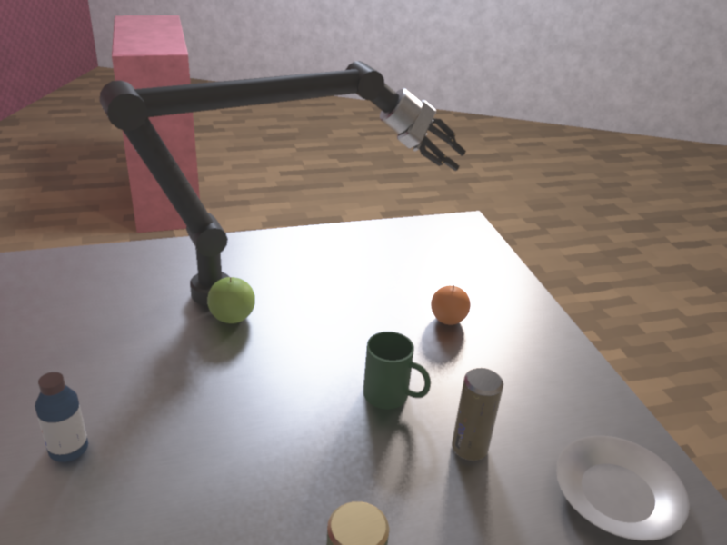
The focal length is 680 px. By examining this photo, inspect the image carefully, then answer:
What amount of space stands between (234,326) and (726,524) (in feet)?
2.60

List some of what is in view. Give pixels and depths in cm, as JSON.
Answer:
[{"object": "can", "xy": [477, 413], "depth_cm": 90.9}, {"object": "mug", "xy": [391, 375], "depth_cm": 100.1}, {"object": "bottle", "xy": [60, 419], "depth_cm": 87.9}, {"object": "plate", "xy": [622, 488], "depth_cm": 93.5}]

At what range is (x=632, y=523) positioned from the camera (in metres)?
0.89

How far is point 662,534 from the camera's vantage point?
857mm

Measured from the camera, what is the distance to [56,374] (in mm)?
881

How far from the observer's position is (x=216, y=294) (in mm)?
1149

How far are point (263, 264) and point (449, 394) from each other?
18.87 inches

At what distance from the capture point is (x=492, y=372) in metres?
0.92

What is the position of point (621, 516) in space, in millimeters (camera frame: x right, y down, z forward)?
(338, 320, 896)

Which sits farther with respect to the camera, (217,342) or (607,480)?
(217,342)

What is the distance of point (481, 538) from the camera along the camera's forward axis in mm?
860

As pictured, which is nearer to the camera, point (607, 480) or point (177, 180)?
point (607, 480)

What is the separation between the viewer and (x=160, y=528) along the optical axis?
845 millimetres

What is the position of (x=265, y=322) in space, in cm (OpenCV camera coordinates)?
(-17.1, 8.8, 119.6)

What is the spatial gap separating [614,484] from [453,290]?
1.353 feet

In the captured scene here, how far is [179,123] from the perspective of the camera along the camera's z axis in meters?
2.63

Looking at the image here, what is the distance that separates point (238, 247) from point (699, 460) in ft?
4.87

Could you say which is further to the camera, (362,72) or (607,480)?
(362,72)
